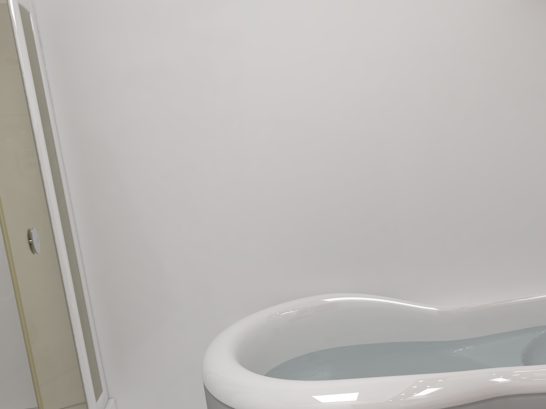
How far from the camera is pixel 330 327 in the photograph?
2120mm

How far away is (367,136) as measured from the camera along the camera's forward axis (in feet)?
7.19

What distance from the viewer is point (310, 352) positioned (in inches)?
82.5

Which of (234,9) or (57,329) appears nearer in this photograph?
(57,329)

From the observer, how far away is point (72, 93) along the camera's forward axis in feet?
7.44

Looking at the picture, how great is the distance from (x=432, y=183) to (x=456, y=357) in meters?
0.78

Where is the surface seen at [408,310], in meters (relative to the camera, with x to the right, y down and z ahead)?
(0.58, 0.46, 2.04)

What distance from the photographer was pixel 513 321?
1.97 meters

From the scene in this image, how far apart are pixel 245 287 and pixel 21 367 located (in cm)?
123

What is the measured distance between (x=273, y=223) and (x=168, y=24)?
1054 millimetres

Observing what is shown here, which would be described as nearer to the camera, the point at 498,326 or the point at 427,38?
the point at 498,326

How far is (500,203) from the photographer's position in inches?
85.7

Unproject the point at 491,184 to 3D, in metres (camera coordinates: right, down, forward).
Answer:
(1.01, -0.09, 2.17)

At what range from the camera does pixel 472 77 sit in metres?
2.13

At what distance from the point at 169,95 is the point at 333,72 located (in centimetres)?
78

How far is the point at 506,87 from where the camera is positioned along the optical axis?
213cm

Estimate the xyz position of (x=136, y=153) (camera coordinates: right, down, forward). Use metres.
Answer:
(-0.66, -0.24, 2.27)

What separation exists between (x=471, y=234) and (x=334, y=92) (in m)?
0.91

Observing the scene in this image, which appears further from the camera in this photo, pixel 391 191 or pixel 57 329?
pixel 391 191

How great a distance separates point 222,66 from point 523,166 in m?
1.46

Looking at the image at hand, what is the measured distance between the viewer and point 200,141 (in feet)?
7.37
